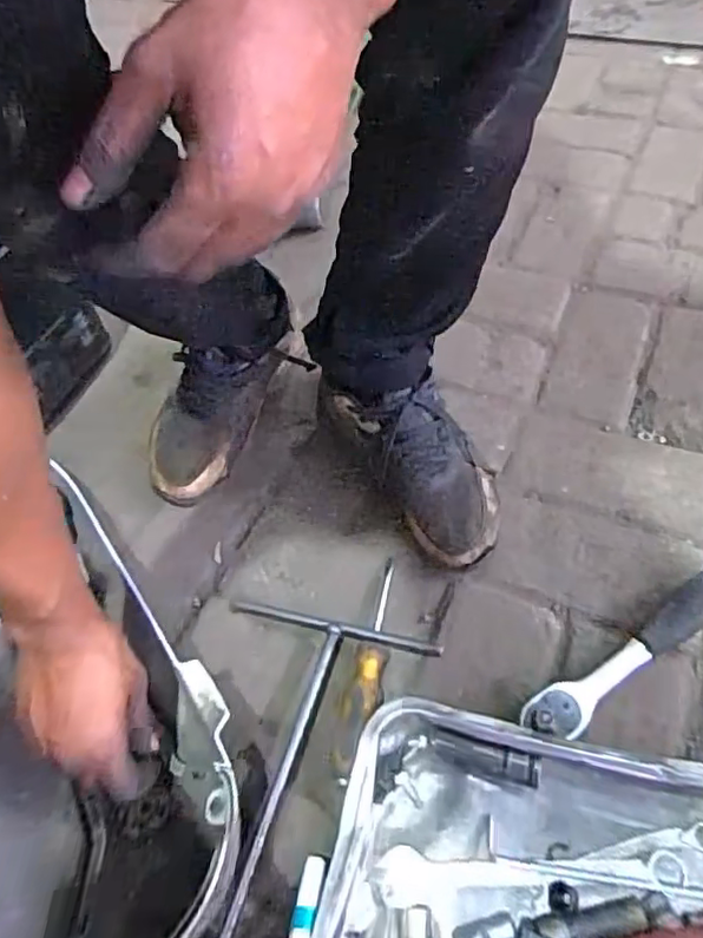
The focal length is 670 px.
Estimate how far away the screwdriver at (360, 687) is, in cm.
57.2
